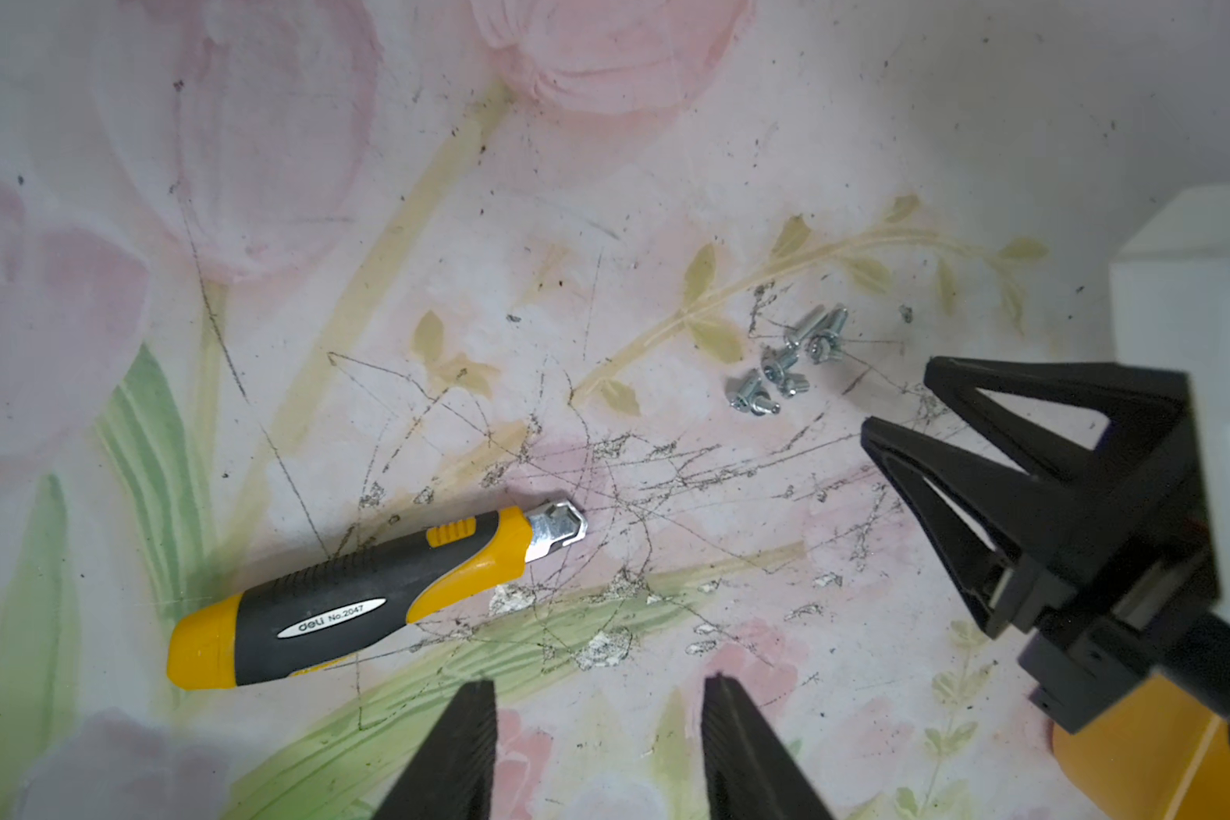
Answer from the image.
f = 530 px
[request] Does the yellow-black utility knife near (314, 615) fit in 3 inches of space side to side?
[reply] Yes
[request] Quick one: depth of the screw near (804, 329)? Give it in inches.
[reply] Approximately 9.5 inches
